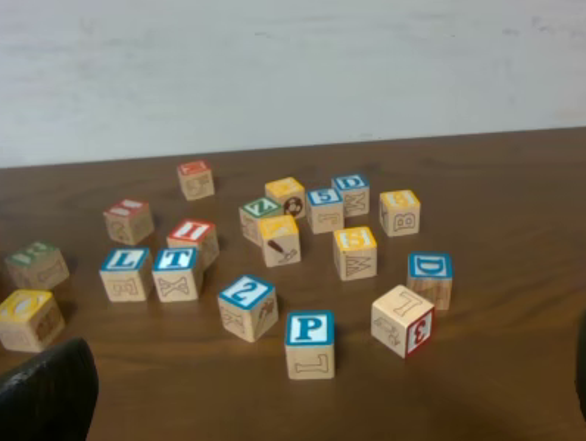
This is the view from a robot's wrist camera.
For the next grasp on the yellow-faced cube at (355, 241), shift left or shift right? For the yellow-faced cube at (355, 241), it's right.
Quick one: fingertip distance to the pale wooden cube at (28, 322)? The pale wooden cube at (28, 322) is 29.9 centimetres away.
how much further forward from fingertips to the yellow-faced cube at (355, 241) About 26.4 centimetres.
